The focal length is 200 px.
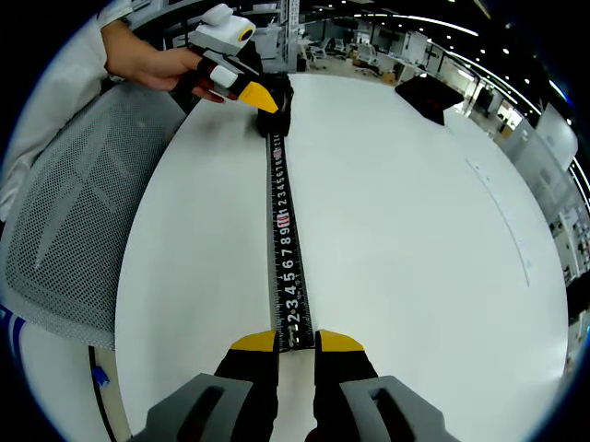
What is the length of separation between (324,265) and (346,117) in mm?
273

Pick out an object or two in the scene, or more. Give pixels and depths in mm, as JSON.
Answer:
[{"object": "blade", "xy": [286, 268], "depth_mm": 141}]

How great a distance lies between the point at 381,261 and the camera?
6.30 inches

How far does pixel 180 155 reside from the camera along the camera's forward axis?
0.225 meters

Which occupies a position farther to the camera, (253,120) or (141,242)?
(253,120)

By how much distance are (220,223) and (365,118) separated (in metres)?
0.308

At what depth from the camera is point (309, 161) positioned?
0.716ft

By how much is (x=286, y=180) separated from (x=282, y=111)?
0.345ft

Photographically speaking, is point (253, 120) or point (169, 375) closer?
point (169, 375)

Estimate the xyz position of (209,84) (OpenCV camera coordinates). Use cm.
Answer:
(-12.1, -20.4, 18.8)

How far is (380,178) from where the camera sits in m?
0.213

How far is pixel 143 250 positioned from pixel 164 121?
0.261 m

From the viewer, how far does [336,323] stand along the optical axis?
0.133 m

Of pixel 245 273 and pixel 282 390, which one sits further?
pixel 245 273

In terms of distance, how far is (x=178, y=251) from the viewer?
154 millimetres

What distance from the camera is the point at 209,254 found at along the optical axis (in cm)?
15.5

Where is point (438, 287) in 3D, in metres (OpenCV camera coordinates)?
(0.135, 0.052, 0.148)

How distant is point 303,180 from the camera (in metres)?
0.202
